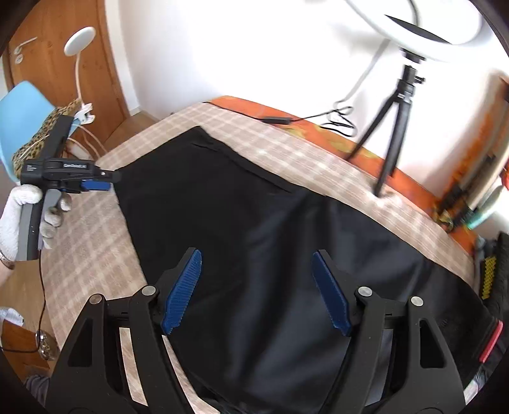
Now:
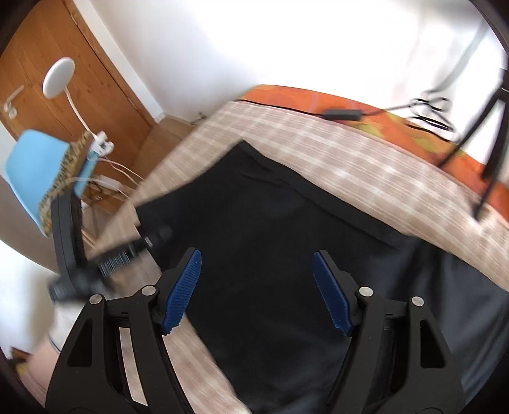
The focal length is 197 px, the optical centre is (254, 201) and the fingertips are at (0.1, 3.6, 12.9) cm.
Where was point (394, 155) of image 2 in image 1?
[306, 146]
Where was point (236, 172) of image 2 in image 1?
[189, 142]
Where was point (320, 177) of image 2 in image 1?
[245, 152]
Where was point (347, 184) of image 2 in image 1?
[263, 158]
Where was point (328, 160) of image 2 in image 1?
[254, 144]
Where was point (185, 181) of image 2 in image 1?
[151, 148]
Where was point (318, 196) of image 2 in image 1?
[240, 160]
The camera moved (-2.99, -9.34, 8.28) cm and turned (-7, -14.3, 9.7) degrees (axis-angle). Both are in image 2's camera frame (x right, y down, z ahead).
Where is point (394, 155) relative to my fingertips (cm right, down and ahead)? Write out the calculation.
Same point in image 1: (306, 146)
Lens distortion: too large to triangulate
Estimated depth ≈ 19.3 cm
Right of the camera ≈ 17.3 cm
Down from the camera ≈ -5.7 cm
From the fingertips = (right, down, depth) − fingertips = (17.3, -5.7, 19.3) − (0.1, 3.6, 12.9) = (17.2, -9.3, 6.4) cm
Between the fingers? no
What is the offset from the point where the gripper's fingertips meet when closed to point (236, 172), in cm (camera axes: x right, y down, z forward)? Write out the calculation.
Same point in image 1: (189, 142)
Lens distortion: too large to triangulate
Estimated depth ≈ 25.8 cm
Right of the camera = (x − centre x) × depth / focal length = (236 − 254) × 25.8 / 197 = -2.4 cm
Down from the camera = (y − centre y) × depth / focal length = (172 − 201) × 25.8 / 197 = -3.8 cm
From the fingertips = (right, down, depth) − fingertips = (-2.4, -3.8, 25.8) − (0.1, 3.6, 12.9) = (-2.5, -7.4, 12.9) cm
Between the fingers? no
